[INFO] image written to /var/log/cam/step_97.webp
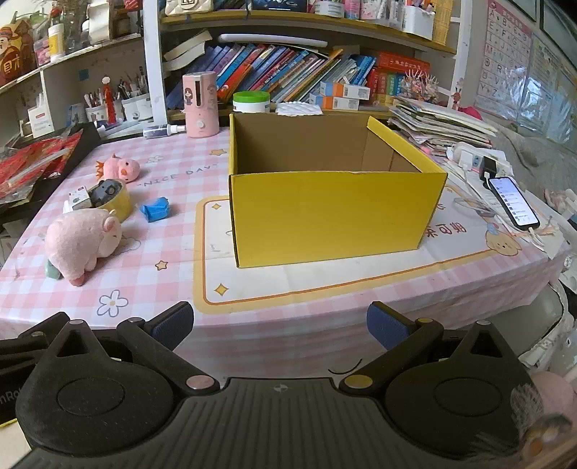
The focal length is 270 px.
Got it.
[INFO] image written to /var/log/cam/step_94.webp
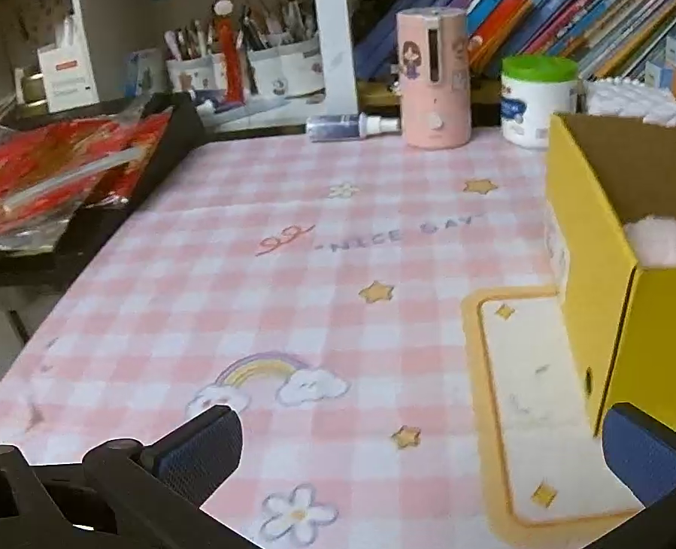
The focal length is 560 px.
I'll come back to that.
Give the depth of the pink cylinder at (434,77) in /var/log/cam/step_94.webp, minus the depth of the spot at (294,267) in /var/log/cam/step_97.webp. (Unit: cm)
29.4 centimetres
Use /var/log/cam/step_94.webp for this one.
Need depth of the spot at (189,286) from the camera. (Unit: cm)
47.3 centimetres
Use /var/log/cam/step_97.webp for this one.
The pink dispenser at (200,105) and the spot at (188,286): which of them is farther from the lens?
the pink dispenser at (200,105)
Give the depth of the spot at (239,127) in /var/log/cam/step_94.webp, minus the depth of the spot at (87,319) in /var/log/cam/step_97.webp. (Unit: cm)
59.3 centimetres
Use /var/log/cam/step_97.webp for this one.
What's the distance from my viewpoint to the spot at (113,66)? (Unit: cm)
70.6 centimetres
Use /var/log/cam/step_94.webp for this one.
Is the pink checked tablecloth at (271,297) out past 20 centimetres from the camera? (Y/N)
Y
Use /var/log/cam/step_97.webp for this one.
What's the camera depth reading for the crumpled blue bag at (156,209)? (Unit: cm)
35.7 centimetres
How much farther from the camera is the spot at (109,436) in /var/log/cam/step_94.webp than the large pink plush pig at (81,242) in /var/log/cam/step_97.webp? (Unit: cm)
8.4 centimetres
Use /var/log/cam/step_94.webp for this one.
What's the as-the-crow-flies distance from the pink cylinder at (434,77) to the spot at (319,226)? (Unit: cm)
22.9 centimetres
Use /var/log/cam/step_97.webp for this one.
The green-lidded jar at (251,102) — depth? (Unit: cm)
57.7 centimetres
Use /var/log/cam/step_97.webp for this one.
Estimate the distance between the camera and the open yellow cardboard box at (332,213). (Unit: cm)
27.6 centimetres
